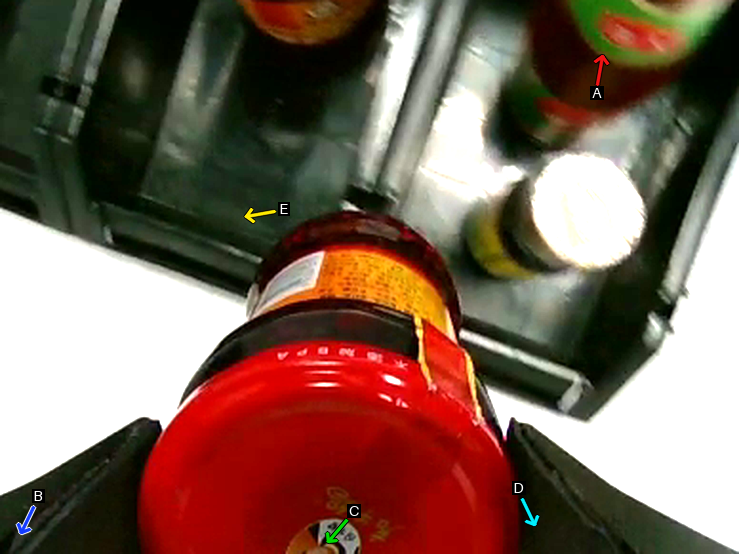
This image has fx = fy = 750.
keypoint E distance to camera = 0.36 m
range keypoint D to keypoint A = 0.15 m
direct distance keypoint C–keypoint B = 0.05 m
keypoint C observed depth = 0.12 m
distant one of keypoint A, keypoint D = Keypoint A
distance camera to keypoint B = 0.09 m
